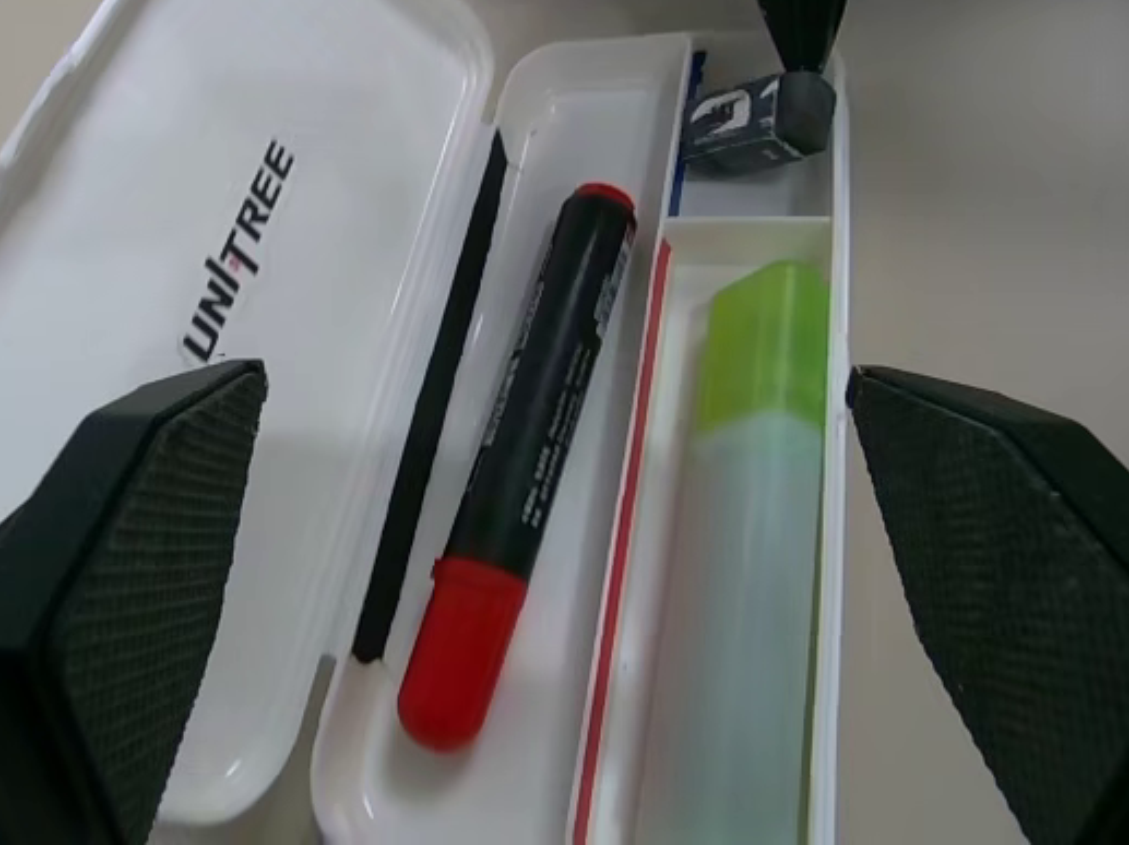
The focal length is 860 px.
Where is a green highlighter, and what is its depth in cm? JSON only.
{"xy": [730, 712], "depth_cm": 12.5}
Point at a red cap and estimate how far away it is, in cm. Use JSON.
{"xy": [477, 599], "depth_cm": 14.3}
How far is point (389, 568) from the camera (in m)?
0.155
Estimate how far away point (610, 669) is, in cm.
14.1
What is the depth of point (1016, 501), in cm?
7.0
